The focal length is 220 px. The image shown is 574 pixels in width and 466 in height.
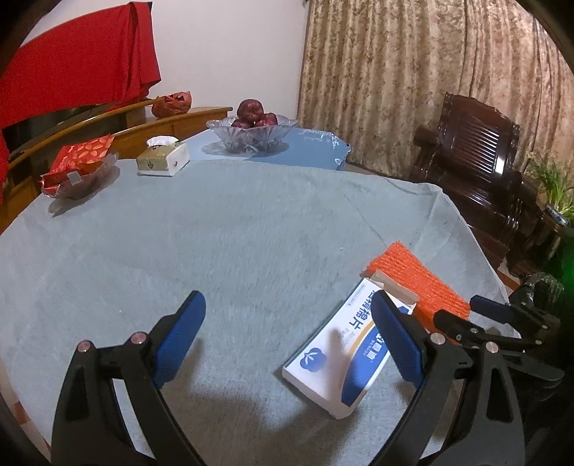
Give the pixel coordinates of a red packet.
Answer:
(76, 168)

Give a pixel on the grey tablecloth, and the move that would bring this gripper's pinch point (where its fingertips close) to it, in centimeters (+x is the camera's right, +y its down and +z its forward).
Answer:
(215,243), offset (-9.2, -2.4, 13.6)

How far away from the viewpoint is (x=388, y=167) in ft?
6.380

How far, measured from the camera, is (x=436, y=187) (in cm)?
38.8

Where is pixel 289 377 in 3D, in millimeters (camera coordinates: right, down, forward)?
(1, 95, 125)

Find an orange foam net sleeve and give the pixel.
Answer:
[420,283]

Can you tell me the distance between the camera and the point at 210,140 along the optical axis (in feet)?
2.316

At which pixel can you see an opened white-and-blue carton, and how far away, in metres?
(341, 354), 0.130 metres

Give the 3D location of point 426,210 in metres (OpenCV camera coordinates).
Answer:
(0.252, -0.046, 0.347)

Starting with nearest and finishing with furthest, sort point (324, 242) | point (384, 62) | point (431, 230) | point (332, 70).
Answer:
point (324, 242)
point (431, 230)
point (384, 62)
point (332, 70)

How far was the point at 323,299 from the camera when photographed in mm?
208

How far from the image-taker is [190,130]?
3.636 feet

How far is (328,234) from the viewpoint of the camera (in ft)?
0.956

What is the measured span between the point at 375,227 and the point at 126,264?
347mm

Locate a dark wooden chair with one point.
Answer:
[477, 172]

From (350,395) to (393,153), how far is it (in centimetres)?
217.7

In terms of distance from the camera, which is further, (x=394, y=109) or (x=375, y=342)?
(x=394, y=109)

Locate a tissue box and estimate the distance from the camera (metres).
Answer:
(163, 160), 0.415 metres

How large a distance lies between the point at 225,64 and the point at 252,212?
179.6cm

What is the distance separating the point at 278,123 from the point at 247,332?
0.633 meters

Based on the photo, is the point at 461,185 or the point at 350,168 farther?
the point at 350,168

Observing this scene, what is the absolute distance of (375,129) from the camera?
185.0cm

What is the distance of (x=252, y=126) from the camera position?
1.841 feet
